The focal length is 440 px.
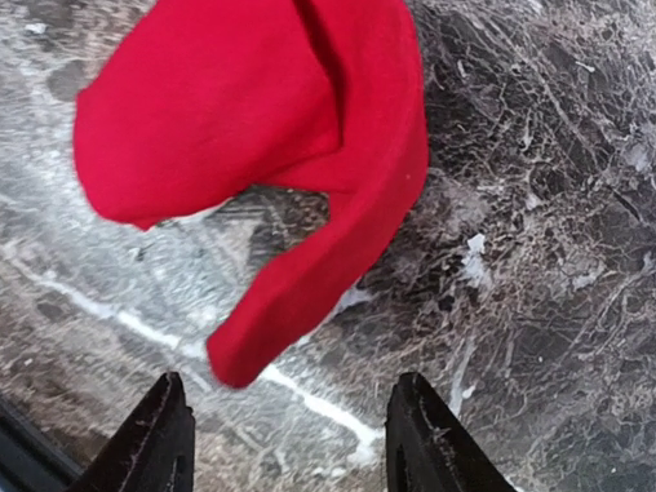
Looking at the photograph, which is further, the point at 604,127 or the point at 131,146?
the point at 604,127

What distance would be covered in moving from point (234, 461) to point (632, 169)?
18.8cm

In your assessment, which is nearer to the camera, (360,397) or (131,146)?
(131,146)

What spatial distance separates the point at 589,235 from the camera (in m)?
0.143

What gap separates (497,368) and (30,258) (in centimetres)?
17.8

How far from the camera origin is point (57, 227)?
0.454 feet

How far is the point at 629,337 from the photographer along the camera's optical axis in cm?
15.0

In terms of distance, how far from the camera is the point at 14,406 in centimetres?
15.0

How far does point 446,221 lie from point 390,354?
0.159 feet

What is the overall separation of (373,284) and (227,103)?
0.245ft

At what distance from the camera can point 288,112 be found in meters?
0.099

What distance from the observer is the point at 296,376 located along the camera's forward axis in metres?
0.149

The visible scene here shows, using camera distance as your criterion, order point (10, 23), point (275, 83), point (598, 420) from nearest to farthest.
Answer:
point (275, 83) → point (10, 23) → point (598, 420)

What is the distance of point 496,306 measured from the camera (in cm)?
14.6

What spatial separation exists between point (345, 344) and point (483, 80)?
9.9 cm

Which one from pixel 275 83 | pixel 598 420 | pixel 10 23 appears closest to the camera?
pixel 275 83

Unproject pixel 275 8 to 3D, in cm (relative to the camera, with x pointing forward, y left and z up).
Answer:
(9.5, 1.2, 5.7)

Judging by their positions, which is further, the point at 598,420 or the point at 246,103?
the point at 598,420

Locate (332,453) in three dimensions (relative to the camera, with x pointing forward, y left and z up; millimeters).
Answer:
(154, -3, -78)

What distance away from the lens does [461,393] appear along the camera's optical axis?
0.496 ft

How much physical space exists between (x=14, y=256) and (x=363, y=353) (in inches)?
5.34

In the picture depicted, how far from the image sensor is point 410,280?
0.473 ft

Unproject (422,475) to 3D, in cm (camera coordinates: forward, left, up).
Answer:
(6.4, -1.6, -3.7)
